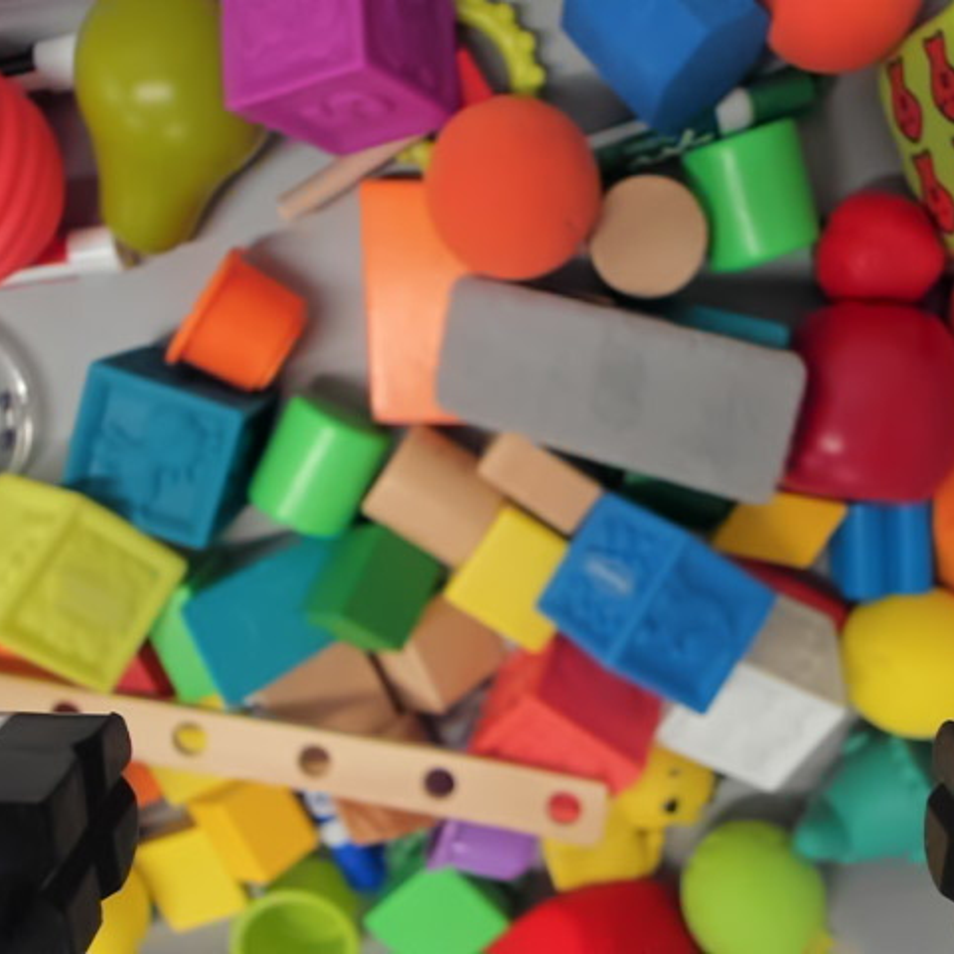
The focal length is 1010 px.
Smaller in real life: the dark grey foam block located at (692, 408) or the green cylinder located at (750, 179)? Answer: the green cylinder
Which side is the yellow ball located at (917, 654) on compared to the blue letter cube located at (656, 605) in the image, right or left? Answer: right
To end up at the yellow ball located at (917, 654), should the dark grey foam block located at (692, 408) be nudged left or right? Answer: right
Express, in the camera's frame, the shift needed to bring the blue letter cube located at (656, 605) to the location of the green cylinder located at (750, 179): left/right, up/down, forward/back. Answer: right by 3.4 centimeters, up by 15.0 centimeters, forward by 1.5 centimeters
